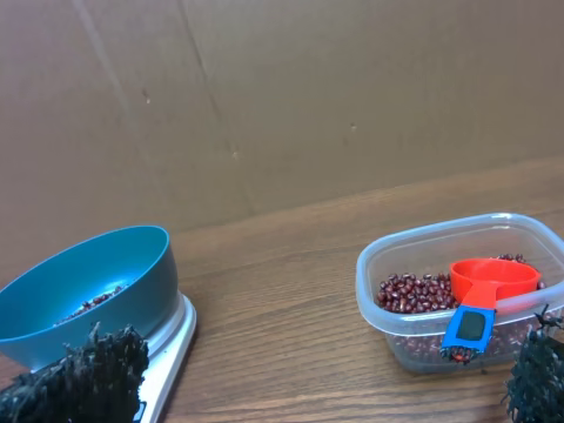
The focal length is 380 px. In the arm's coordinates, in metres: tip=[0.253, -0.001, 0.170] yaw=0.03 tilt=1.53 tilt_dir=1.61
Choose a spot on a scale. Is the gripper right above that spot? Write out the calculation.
Scale: pixel (169, 338)
Spot straight below the gripper: below the picture
Offset right in the picture ≈ -0.202 m
Offset up in the picture ≈ 0.202 m
Picture right, in the arm's axes = (cos(yaw), sin(yaw)) = (cos(0.03), sin(0.03)) = (1.000, 0.030)
Picture up, in the arm's axes = (-sin(yaw), cos(yaw)) = (-0.030, 1.000)
Move = offset right * picture right + offset up * picture up = -0.202 * (1.000, 0.030) + 0.202 * (-0.030, 1.000) = (-0.208, 0.196) m
Target = tip + move = (0.253, -0.001) + (-0.208, 0.196) = (0.045, 0.195) m
Distance to move = sqrt((-0.208)^2 + 0.196^2) = 0.286 m
Lined up (within 0.02 m)? 0.286 >= 0.02, so no
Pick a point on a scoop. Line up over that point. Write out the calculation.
Scoop: pixel (511, 274)
Spot straight below the gripper: below the picture
Offset right in the picture ≈ 0.110 m
Offset up in the picture ≈ 0.174 m
Picture right, in the arm's axes = (cos(yaw), sin(yaw)) = (cos(0.03), sin(0.03)) = (1.000, 0.030)
Picture up, in the arm's axes = (-sin(yaw), cos(yaw)) = (-0.030, 1.000)
Move = offset right * picture right + offset up * picture up = 0.110 * (1.000, 0.030) + 0.174 * (-0.030, 1.000) = (0.105, 0.177) m
Target = tip + move = (0.253, -0.001) + (0.105, 0.177) = (0.358, 0.176) m
Distance to move = sqrt(0.105^2 + 0.177^2) = 0.206 m
Lined up before the move (within 0.02 m)? 0.206 >= 0.02, so no
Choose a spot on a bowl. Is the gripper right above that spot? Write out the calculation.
Bowl: pixel (122, 259)
Spot straight below the gripper: below the picture
Offset right in the picture ≈ -0.276 m
Offset up in the picture ≈ 0.293 m
Picture right, in the arm's axes = (cos(yaw), sin(yaw)) = (cos(0.03), sin(0.03)) = (1.000, 0.030)
Picture up, in the arm's axes = (-sin(yaw), cos(yaw)) = (-0.030, 1.000)
Move = offset right * picture right + offset up * picture up = -0.276 * (1.000, 0.030) + 0.293 * (-0.030, 1.000) = (-0.285, 0.285) m
Target = tip + move = (0.253, -0.001) + (-0.285, 0.285) = (-0.032, 0.284) m
Distance to move = sqrt((-0.285)^2 + 0.285^2) = 0.403 m
Lined up (within 0.02 m)? 0.403 >= 0.02, so no
